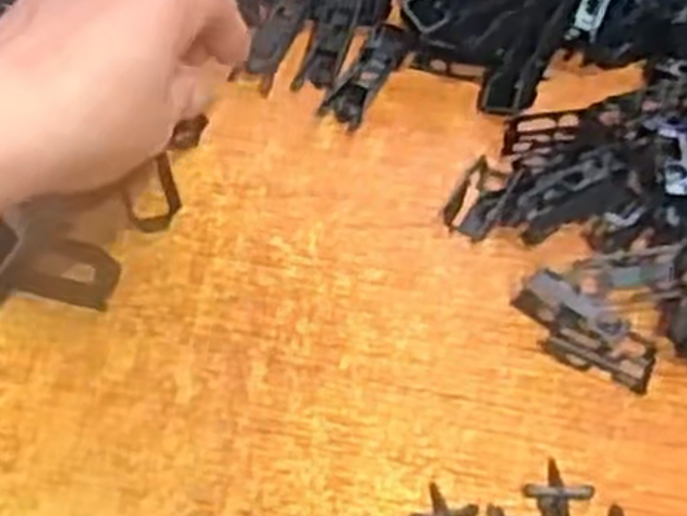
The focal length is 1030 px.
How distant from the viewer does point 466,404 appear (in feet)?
1.313

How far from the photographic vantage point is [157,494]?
359 mm

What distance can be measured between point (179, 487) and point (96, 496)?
2.9 cm

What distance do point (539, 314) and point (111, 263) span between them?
0.169 metres

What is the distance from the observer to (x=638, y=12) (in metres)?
0.485

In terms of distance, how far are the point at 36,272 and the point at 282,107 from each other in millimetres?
139

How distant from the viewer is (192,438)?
14.66 inches

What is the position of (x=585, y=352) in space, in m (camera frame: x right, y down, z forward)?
(0.089, 0.034, 0.416)

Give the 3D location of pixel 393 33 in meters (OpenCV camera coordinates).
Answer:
(0.023, -0.109, 0.499)

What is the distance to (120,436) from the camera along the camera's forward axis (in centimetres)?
36.8

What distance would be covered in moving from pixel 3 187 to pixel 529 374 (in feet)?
0.702

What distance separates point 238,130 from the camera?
0.455 m

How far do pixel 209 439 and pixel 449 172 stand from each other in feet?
0.543

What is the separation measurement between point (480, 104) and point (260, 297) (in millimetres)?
152

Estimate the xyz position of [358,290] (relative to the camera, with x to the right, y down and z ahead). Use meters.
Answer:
(0.004, 0.012, 0.421)

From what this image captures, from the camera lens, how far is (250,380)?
38.9 centimetres

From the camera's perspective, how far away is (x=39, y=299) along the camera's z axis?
1.284 ft

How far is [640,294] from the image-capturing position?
43.5 centimetres
